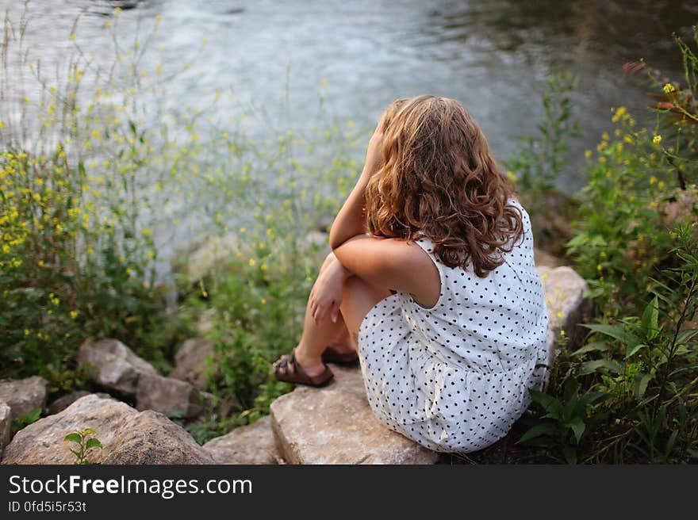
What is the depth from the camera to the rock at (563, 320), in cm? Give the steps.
Opposite edges: (539, 266), (552, 362)
Physical span across the line of sight ≈ 37.8 cm
Span in the image = √((552 − 539)² + (362 − 266)²) = 97 px
Focal length ≈ 680 px
Distance from the camera = focal length × physical span / span in the image = 680 × 37.8 / 97 = 265.0 cm
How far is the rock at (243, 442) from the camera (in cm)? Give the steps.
Opposite edges: (202, 446), (276, 446)
Physical span across the line of sight ≈ 26.8 cm
Span in the image = 276 − 202 = 74 px
Distance from the camera = focal length × physical span / span in the image = 680 × 26.8 / 74 = 246.3 cm
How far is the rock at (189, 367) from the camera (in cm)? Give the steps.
Opposite edges: (199, 337), (199, 389)
Physical span across the line of sight ≈ 24.4 cm
Span in the image = 389 − 337 = 52 px
Distance from the camera = focal length × physical span / span in the image = 680 × 24.4 / 52 = 319.1 cm
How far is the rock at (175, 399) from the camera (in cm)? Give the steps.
Opposite edges: (136, 388), (205, 408)
Physical span across the line of sight ≈ 29.2 cm
Span in the image = √((205 − 136)² + (408 − 388)²) = 72 px
Distance from the camera = focal length × physical span / span in the image = 680 × 29.2 / 72 = 275.8 cm
